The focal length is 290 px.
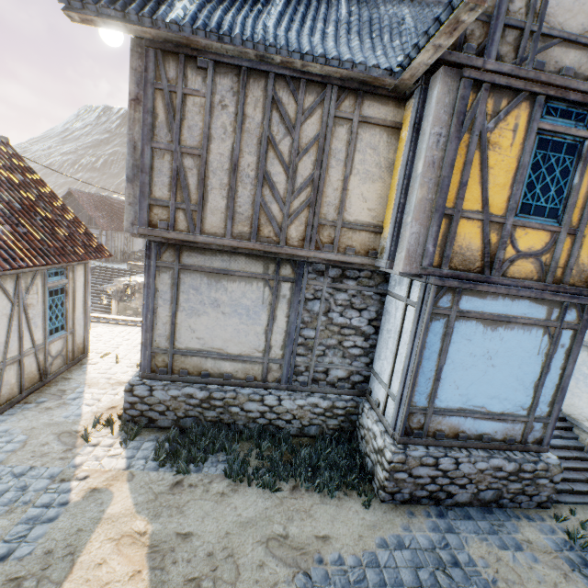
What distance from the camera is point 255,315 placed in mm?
6168

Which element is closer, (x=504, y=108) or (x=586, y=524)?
(x=504, y=108)

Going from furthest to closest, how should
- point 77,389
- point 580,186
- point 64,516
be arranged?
point 77,389
point 580,186
point 64,516

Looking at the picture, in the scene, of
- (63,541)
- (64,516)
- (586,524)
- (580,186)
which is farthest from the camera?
(586,524)

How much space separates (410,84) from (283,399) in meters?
6.21

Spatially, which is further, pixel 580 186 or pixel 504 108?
pixel 580 186

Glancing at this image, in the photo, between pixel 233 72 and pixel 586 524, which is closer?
pixel 233 72

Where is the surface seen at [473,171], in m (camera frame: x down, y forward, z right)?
(-1.89, 4.54, 2.77)

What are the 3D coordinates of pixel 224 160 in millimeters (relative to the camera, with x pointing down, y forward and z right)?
(-2273, 5000, -1180)

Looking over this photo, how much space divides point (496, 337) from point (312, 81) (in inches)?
209

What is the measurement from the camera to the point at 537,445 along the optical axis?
553cm

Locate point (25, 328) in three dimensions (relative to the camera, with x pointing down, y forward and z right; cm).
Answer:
(75, 639, -584)

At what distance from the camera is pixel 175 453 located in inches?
214

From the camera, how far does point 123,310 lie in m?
20.6

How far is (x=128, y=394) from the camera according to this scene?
6.02 metres

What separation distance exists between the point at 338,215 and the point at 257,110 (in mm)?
2201

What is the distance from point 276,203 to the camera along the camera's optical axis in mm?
5211

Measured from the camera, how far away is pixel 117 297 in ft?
67.0

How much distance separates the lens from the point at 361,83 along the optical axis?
4.92 meters

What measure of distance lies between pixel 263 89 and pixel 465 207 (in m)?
3.79

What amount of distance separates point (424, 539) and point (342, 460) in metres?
1.74

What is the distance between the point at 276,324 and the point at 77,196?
27.5 metres

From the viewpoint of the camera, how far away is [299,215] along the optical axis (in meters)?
5.29
